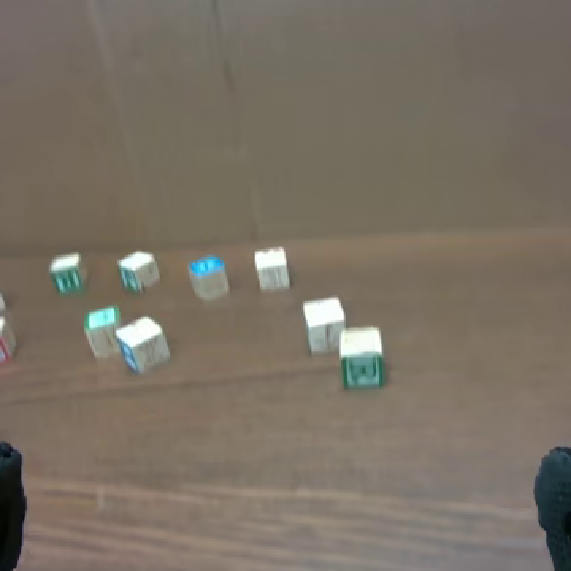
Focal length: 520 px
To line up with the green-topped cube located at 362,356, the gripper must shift right.
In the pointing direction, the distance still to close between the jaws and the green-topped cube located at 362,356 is 9.4 in.
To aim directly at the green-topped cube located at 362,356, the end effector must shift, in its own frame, down.
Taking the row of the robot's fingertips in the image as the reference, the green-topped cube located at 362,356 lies above it.
